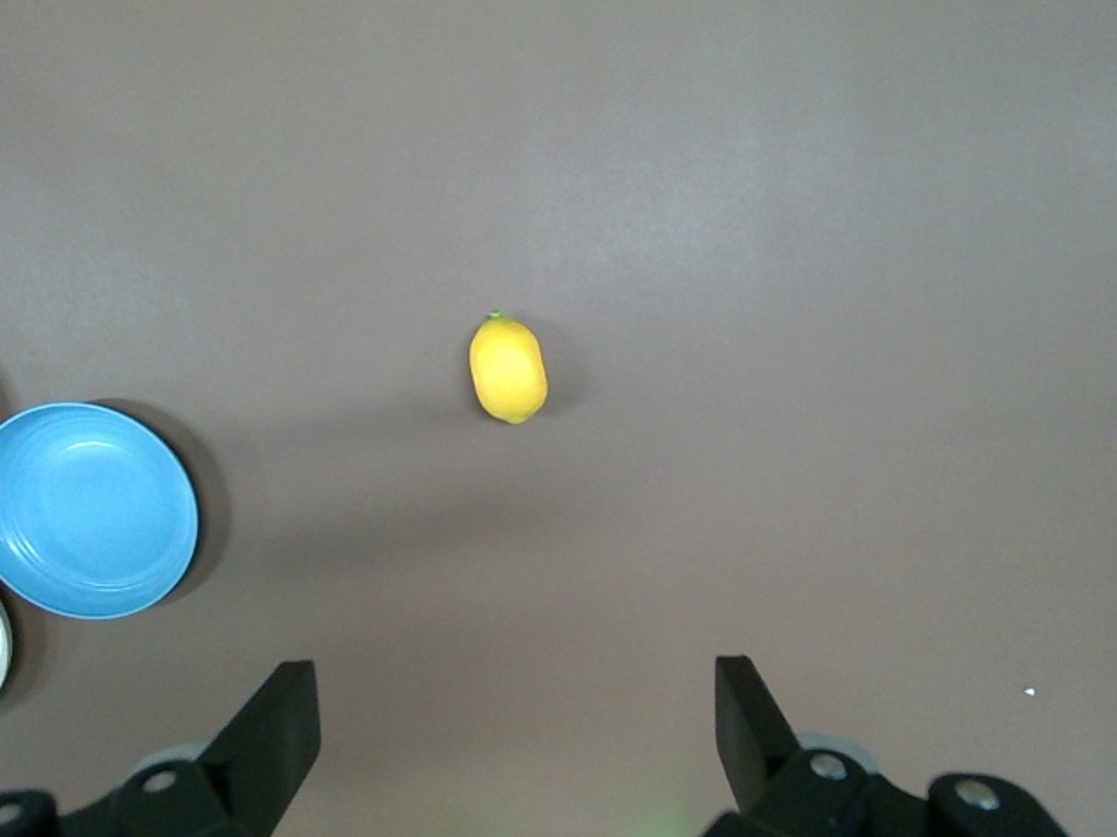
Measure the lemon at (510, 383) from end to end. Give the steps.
Physical size ≈ 9.2 cm
Edges: (495, 313), (519, 422)
Size in the image = √((519 − 495)² + (422 − 313)²) = 112 px
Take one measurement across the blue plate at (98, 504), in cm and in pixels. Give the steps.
Physical size ≈ 19.3 cm
Edges: (99, 407), (99, 618)
Size in the image = 618 − 407 = 211 px
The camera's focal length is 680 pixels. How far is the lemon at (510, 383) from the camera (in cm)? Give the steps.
Depth = focal length × physical size ÷ size in the image = 680 × 9.2 ÷ 112 = 55.9 cm
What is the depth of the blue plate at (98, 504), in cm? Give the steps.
Depth = focal length × physical size ÷ size in the image = 680 × 19.3 ÷ 211 = 62.2 cm
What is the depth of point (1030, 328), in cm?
58.9
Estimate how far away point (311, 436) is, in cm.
60.1
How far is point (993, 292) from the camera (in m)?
0.58
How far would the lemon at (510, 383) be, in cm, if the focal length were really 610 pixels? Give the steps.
Depth = focal length × physical size ÷ size in the image = 610 × 9.2 ÷ 112 = 50.1 cm
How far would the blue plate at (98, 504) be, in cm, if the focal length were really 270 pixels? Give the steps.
Depth = focal length × physical size ÷ size in the image = 270 × 19.3 ÷ 211 = 24.7 cm
